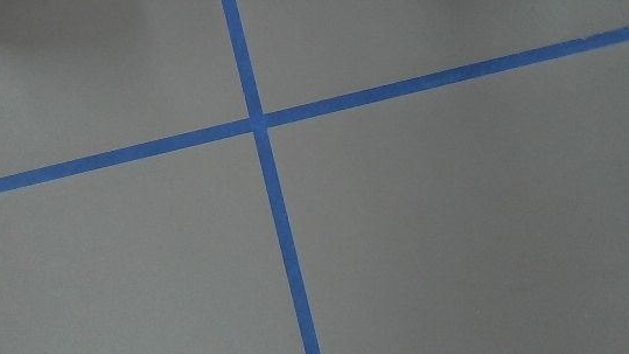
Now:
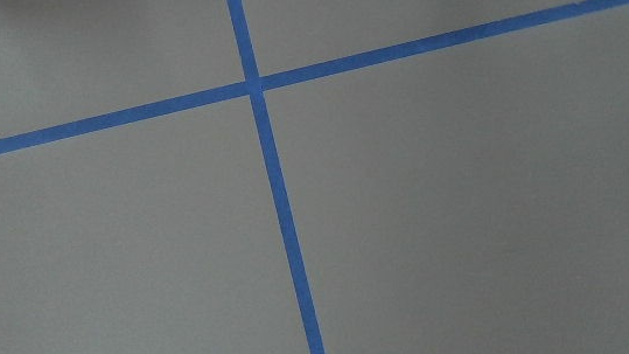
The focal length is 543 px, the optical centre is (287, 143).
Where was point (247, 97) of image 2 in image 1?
[251, 134]
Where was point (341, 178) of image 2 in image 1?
[346, 216]
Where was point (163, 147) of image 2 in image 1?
[167, 185]
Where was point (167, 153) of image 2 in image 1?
[170, 191]
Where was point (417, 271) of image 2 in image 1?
[423, 310]
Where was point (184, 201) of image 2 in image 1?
[188, 240]
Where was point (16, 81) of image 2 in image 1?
[18, 118]
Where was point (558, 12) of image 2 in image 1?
[565, 47]
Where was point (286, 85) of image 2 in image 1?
[290, 122]
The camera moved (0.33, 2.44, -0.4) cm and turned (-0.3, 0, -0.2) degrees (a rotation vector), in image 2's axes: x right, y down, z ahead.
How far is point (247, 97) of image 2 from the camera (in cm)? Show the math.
In image 1: (251, 134)
Lens distortion: small
Without the rotation = (251, 134) rotated by (0.3, 0, 0.2) degrees = (251, 131)
Parallax in y = 131 - 97 = 34 px
Pixels from centre = 131 - 143 = -12 px
Depth = (focal length × move down - pixels from centre × move ahead) / parallax = (543 × 2.44 - (-12) × (-0.4)) / 34 = (1324.92 - 4.8) / 34 = 1320.12 / 34 = 38.8 cm
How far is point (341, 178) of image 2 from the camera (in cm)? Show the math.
In image 1: (346, 216)
Lens distortion: small
Without the rotation = (346, 216) rotated by (0.3, 0, 0.2) degrees = (346, 213)
Parallax in y = 213 - 178 = 35 px
Pixels from centre = 213 - 143 = 70 px
Depth = (focal length × move down - pixels from centre × move ahead) / parallax = (543 × 2.44 - 70 × (-0.4)) / 35 = (1324.92 - (-28)) / 35 = 1352.92 / 35 = 38.7 cm
